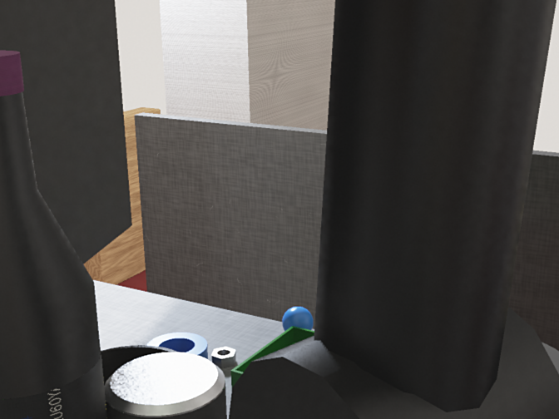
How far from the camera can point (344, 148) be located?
229mm

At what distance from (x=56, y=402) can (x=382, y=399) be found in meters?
0.201

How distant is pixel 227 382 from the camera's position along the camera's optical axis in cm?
68.3

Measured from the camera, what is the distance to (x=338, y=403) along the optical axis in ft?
0.769

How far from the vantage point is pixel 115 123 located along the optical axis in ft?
2.593

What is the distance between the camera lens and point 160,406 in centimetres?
41.8

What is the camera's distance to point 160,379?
44.3cm

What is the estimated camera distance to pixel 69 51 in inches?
27.29

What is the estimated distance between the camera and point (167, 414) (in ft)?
1.364

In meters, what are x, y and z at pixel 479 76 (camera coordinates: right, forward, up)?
(0.052, 0.207, 0.034)

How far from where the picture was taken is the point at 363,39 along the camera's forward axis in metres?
0.215

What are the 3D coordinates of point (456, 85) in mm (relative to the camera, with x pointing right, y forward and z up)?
(46, 208, 32)

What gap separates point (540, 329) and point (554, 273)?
75 millimetres

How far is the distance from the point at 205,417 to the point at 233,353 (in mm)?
285

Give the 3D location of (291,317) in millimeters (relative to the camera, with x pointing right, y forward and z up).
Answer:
(11, 747, -99)

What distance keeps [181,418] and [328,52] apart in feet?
5.486

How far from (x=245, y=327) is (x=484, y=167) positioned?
589 millimetres

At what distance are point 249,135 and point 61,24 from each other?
1.490 feet
